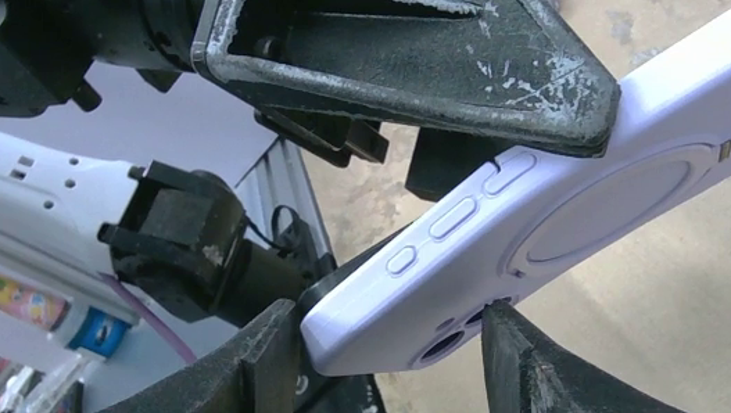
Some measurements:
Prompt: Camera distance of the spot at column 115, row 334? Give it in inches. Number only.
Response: 29.3

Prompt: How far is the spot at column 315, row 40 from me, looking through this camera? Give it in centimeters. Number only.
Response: 13.6

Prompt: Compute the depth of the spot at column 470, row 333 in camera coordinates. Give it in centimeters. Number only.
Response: 16.0

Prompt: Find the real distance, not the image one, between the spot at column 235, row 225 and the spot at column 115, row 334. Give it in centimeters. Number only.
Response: 41.7

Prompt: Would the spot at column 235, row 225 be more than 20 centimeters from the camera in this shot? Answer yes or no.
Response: Yes.

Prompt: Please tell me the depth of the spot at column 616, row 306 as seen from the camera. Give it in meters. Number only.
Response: 0.271

